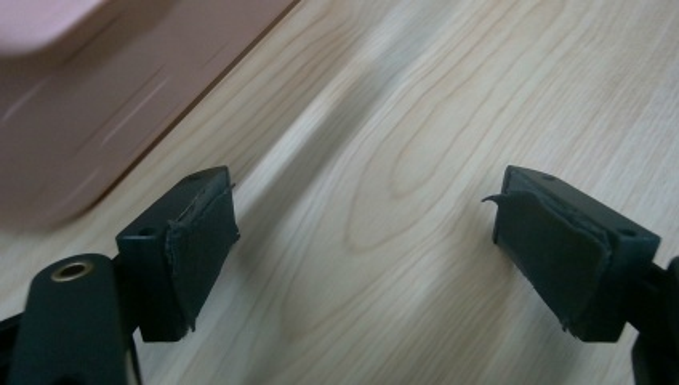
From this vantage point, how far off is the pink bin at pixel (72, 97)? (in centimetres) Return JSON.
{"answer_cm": 8.3}
